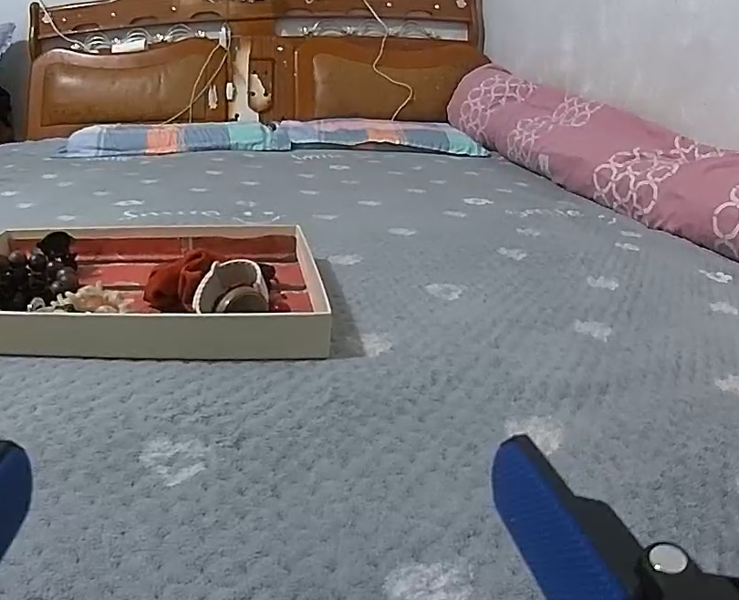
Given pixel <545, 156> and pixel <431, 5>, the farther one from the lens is pixel <431, 5>.
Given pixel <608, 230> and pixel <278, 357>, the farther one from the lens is pixel <608, 230>.
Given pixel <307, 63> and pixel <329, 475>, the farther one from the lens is pixel <307, 63>.
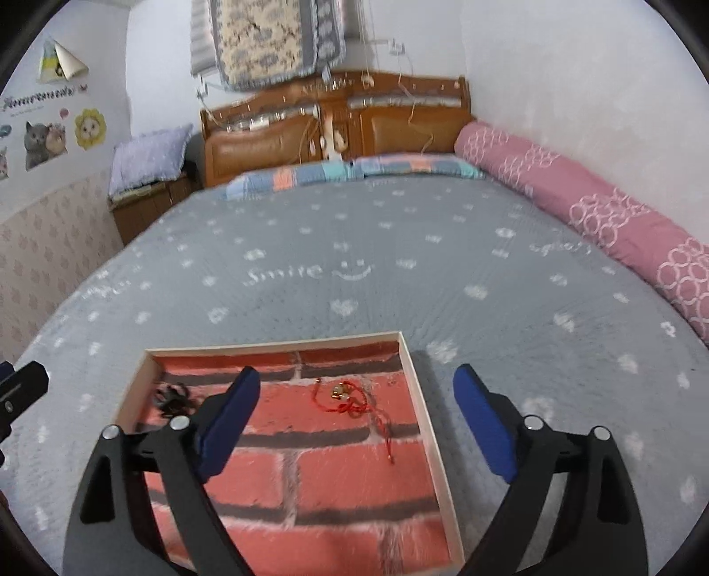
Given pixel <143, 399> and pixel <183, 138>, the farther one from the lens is pixel <183, 138>.
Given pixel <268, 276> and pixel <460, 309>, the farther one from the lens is pixel <268, 276>.
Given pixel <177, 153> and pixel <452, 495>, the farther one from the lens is pixel <177, 153>.
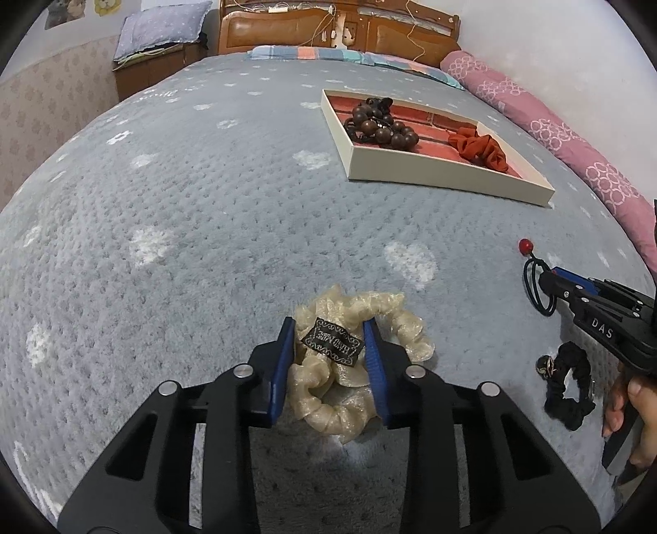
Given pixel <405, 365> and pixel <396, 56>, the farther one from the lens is pixel <396, 56>.
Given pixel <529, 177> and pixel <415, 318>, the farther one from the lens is pixel <529, 177>.
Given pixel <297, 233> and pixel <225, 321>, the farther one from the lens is pixel <297, 233>.
